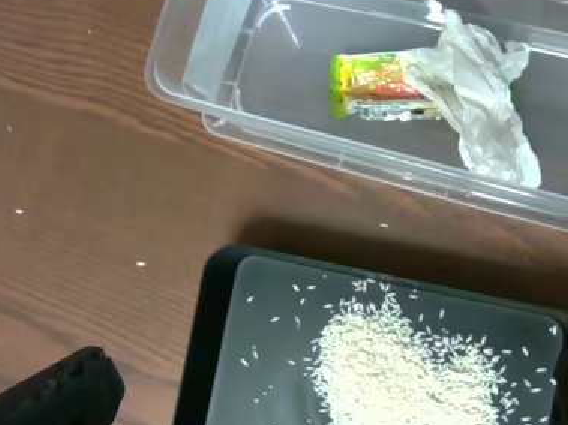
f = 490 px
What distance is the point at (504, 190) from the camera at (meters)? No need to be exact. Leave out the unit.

0.32

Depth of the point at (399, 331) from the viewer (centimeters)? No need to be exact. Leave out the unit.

36

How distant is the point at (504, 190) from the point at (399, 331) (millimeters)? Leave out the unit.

127

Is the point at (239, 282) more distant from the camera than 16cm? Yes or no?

yes

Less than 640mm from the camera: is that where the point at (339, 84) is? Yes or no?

yes

